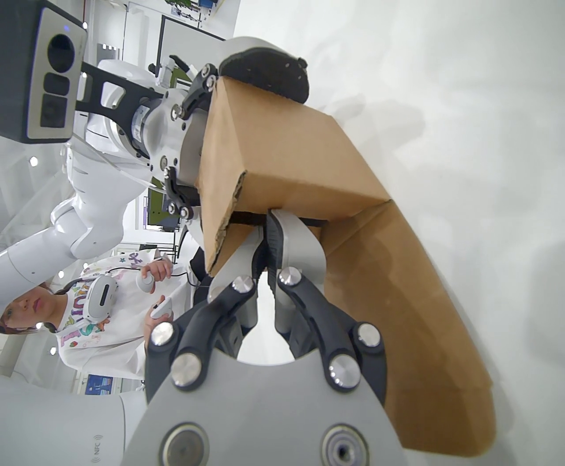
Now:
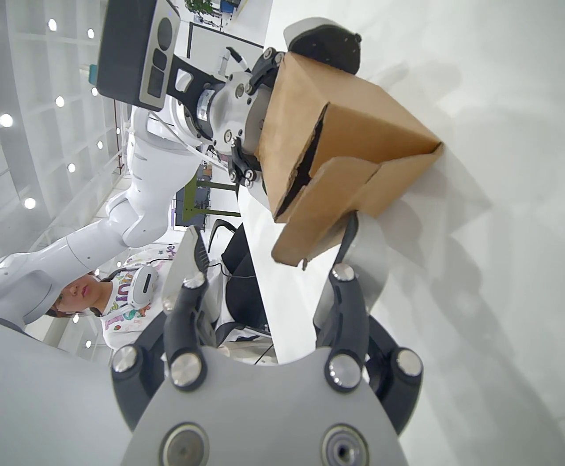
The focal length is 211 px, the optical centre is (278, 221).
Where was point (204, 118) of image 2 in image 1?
[138, 139]
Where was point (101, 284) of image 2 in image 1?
[55, 297]
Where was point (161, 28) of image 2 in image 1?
[53, 48]
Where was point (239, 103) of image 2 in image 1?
[174, 127]
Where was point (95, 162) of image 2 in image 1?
[59, 155]
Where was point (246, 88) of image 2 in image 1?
[179, 111]
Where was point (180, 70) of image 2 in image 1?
[109, 84]
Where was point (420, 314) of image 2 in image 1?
hidden
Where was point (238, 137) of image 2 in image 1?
[173, 166]
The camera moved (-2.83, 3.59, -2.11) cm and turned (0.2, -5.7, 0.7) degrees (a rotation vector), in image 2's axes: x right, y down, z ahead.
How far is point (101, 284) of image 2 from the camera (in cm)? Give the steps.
Same point in image 1: (55, 297)
Lens distortion: too large to triangulate
Estimated depth ~ 73.4 cm
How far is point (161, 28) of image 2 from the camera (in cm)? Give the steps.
Same point in image 1: (53, 48)
Lens distortion: too large to triangulate
Estimated depth ~ 11.8 cm
